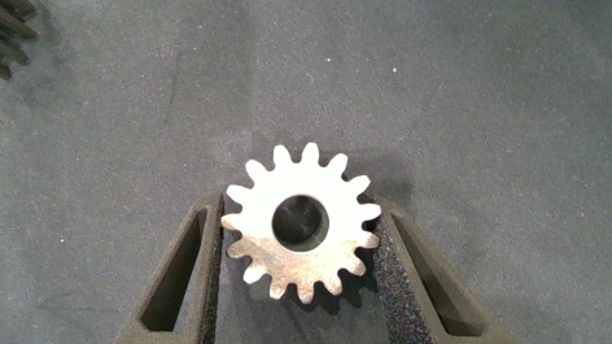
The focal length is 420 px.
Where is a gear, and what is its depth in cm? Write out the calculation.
Pixel: (305, 264)
Endpoints: (291, 282), (314, 143)
Size in pixels = √((314 - 291)² + (282 - 143)²) = 141 px
Physical size ≈ 3.8 cm
Distance from the camera = focal length × physical size / size in pixels = 420 × 3.8 / 141 = 11.3 cm
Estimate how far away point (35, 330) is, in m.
0.143
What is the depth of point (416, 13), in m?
0.130
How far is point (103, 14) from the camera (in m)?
0.135
